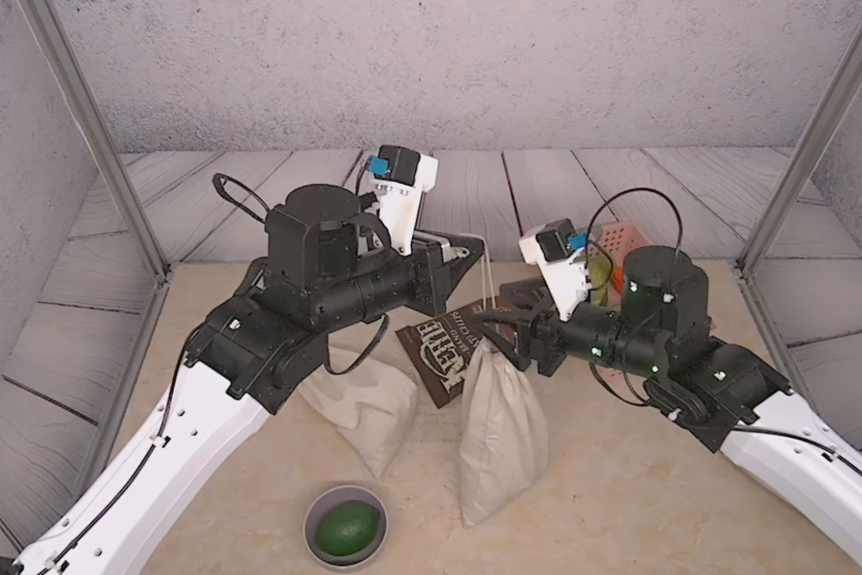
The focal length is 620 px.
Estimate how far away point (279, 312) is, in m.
0.500
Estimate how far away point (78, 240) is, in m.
0.999
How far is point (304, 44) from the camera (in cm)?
94.5
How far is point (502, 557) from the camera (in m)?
0.868
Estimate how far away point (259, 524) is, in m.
0.902
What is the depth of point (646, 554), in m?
0.870
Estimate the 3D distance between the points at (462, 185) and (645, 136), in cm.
32.1
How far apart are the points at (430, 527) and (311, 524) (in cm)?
17.3
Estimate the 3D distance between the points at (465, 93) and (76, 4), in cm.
58.0
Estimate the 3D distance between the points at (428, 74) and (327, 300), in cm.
60.1
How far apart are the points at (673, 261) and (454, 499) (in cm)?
53.0
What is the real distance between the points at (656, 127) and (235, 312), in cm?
84.4
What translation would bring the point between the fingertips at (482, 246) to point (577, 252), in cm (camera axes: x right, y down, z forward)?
8.5, 1.0, -3.4
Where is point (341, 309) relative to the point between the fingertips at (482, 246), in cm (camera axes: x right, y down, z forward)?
-12.8, 6.3, -10.6
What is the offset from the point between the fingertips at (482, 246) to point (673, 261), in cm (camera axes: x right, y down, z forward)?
15.5, 2.2, -8.7
